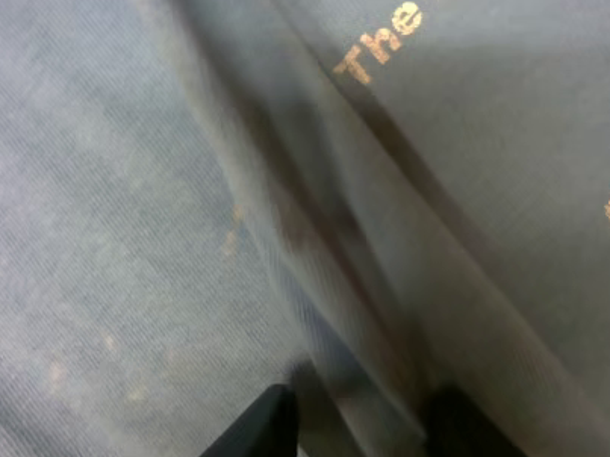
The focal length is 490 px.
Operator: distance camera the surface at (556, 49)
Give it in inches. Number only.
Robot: 3
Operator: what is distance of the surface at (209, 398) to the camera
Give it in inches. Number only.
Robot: 4
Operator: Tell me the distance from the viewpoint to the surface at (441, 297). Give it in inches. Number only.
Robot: 4
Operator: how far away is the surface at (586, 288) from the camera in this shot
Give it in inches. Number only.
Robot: 3
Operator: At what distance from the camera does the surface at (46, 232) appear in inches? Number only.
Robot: 4
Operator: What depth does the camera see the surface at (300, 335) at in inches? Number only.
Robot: 4
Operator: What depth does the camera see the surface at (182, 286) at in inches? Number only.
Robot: 4
